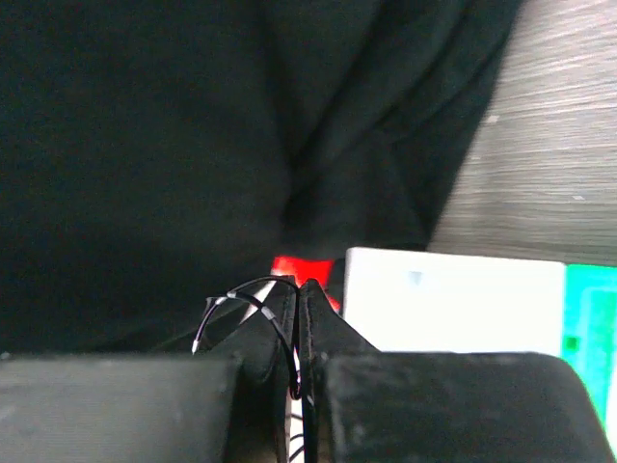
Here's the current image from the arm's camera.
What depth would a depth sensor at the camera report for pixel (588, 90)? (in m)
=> 0.248 meters
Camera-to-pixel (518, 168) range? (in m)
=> 0.273 meters
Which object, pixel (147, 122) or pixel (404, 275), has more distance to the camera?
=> pixel (404, 275)
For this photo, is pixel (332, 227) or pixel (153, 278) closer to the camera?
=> pixel (153, 278)
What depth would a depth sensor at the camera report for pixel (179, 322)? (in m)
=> 0.211 meters
